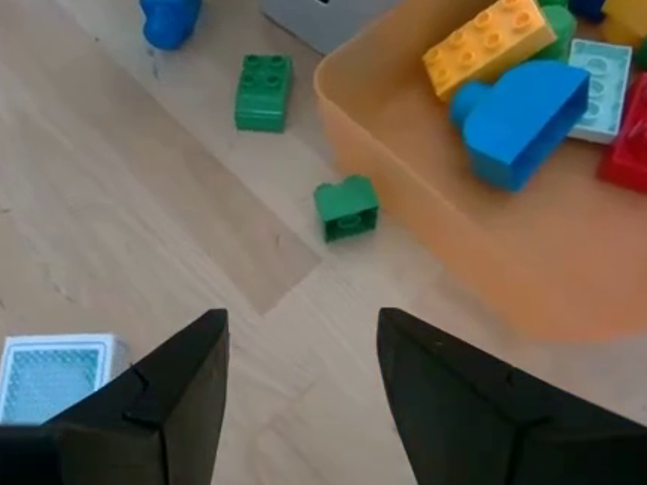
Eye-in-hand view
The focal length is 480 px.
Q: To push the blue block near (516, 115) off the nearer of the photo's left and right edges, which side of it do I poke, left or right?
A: Left
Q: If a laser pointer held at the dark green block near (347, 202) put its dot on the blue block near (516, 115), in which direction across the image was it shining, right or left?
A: Right
